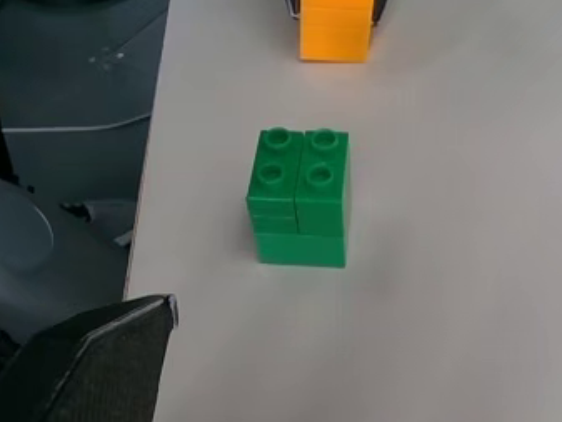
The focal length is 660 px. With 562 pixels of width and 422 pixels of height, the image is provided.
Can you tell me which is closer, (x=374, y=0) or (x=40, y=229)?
(x=374, y=0)

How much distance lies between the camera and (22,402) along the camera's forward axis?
6.5cm

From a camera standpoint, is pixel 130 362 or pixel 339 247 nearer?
pixel 130 362

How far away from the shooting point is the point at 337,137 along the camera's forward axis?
0.221m

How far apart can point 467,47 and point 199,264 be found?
0.536 feet

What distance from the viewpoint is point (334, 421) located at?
0.198m

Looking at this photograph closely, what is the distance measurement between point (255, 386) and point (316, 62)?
163mm

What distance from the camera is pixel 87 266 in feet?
1.505

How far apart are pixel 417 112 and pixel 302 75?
0.057 meters

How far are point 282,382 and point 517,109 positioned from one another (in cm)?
15.7

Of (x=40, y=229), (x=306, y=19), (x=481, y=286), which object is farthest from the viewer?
(x=40, y=229)

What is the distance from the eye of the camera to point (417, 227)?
0.804ft

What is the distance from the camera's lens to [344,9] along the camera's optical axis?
0.283 meters

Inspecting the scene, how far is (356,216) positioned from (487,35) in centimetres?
12.5

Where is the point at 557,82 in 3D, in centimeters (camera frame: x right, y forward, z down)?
(12.2, 28.7, -5.7)

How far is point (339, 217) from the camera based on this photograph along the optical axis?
0.708 ft

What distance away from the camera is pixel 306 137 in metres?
0.226

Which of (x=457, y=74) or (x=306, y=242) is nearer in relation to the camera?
(x=306, y=242)

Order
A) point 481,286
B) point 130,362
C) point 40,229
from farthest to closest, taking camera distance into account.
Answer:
point 40,229 > point 481,286 > point 130,362

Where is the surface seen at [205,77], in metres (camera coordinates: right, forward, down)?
(-0.033, 0.315, -0.060)

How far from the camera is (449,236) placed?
24.1 cm

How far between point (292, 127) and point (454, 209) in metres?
0.079

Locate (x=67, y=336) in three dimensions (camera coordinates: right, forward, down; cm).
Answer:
(-2.4, 7.7, 1.4)
